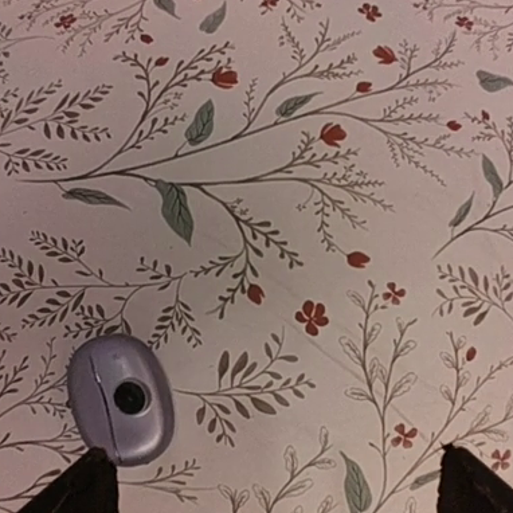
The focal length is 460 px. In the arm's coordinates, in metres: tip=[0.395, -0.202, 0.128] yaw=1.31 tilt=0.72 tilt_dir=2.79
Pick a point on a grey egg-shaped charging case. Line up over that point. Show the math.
Grey egg-shaped charging case: at (121, 396)
Spot straight below the gripper: (258, 418)
Gap right in the picture: about -0.062 m
Gap up in the picture: about 0.010 m
Picture right, in the arm's axes = (cos(yaw), sin(yaw)) = (cos(1.31), sin(1.31)) = (0.258, 0.966)
Picture up, in the arm's axes = (-sin(yaw), cos(yaw)) = (-0.966, 0.258)
Move = gap right * picture right + gap up * picture up = -0.062 * (0.258, 0.966) + 0.010 * (-0.966, 0.258) = (-0.026, -0.057) m
Target = tip + move = (0.395, -0.202) + (-0.026, -0.057) = (0.369, -0.259) m
Distance to move = sqrt((-0.026)^2 + (-0.057)^2) = 0.063 m
Already lined up (within 0.02 m)? 0.063 >= 0.02, so no
